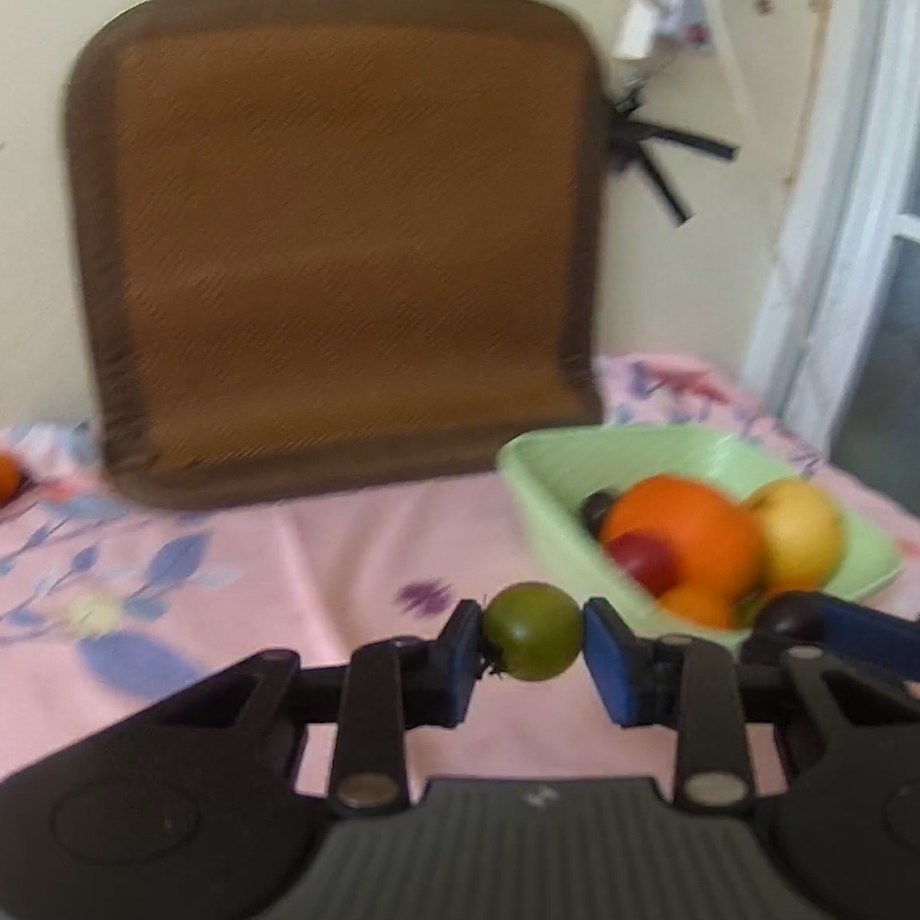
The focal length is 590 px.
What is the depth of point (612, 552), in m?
0.232
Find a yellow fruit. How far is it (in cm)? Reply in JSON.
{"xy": [796, 516], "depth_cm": 27.6}
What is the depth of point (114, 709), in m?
0.168
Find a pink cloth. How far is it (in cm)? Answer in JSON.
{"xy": [45, 623], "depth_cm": 18.9}
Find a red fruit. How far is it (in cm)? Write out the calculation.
Location: (643, 555)
Opposite edges: (621, 533), (674, 586)
Span in the image = sqrt((674 - 621)^2 + (586 - 533)^2) = 75 px
True span: about 3.1 cm
Depth = focal length * true span / span in the image = 590 * 3.1 / 75 = 24.4 cm
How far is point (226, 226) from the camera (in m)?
0.308
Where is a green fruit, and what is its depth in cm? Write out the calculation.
Location: (533, 626)
Opposite edges: (532, 582), (532, 680)
Span in the image = 680 - 582 = 98 px
True span: about 2.4 cm
Depth = focal length * true span / span in the image = 590 * 2.4 / 98 = 14.4 cm
